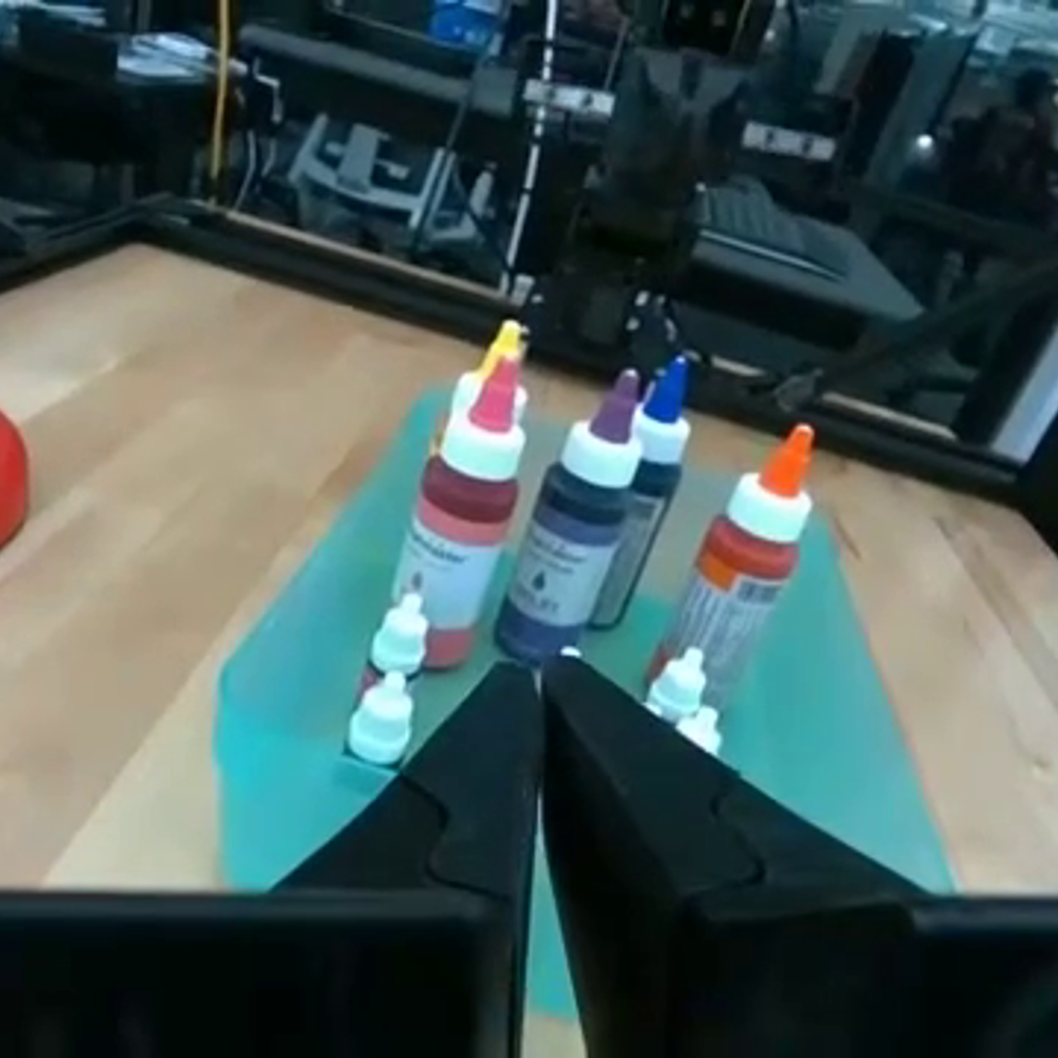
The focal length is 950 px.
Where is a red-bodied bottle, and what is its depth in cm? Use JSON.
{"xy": [745, 559], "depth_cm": 34.5}
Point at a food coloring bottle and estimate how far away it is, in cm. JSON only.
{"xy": [580, 509], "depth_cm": 35.1}
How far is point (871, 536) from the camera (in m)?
0.602
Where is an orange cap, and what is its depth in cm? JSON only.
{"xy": [783, 471], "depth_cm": 34.2}
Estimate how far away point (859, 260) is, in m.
1.152
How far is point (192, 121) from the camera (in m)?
2.196
